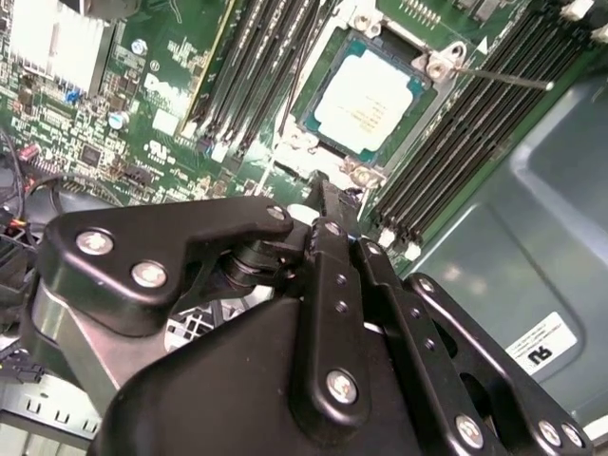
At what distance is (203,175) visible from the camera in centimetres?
24.1

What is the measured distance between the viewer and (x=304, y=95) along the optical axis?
0.210 meters

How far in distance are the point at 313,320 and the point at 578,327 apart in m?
0.121

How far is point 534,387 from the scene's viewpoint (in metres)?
0.093

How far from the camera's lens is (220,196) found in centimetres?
24.8

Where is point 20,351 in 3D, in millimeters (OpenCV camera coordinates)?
(-165, 74, 217)

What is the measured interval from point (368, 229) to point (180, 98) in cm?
14.2

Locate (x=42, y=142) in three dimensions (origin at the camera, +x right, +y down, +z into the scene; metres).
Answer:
(-0.165, -0.053, 0.236)

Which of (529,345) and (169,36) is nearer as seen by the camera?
(529,345)

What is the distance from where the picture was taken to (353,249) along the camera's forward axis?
12.9cm

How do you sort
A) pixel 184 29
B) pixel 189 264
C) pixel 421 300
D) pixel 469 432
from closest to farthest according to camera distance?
pixel 469 432, pixel 189 264, pixel 421 300, pixel 184 29

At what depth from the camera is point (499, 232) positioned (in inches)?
7.94

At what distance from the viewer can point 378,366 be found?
0.082 metres

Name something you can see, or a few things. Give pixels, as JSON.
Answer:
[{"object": "thin wire locking lever", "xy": [499, 76]}]

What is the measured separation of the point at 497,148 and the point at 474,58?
0.176ft

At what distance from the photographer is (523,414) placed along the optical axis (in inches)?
3.24

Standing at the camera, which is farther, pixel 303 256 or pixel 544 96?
pixel 544 96

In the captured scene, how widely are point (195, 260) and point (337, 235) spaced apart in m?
0.050
